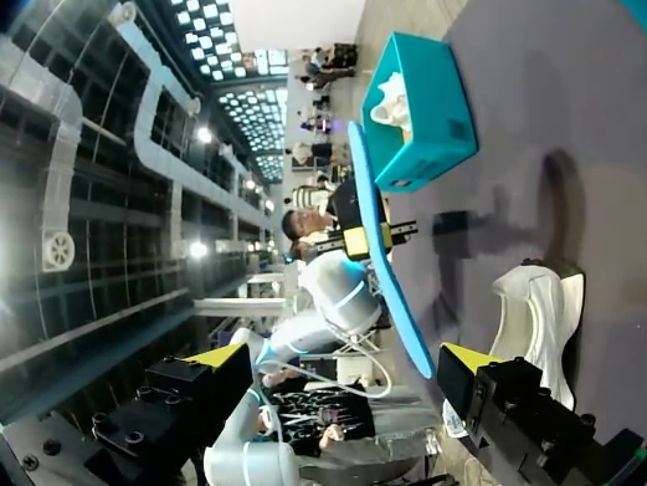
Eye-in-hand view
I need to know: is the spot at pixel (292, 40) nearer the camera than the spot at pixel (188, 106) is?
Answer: yes
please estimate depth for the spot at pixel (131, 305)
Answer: 4.48 m
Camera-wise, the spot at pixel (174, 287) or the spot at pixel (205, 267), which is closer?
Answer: the spot at pixel (174, 287)
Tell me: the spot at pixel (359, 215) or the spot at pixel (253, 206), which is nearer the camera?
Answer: the spot at pixel (359, 215)
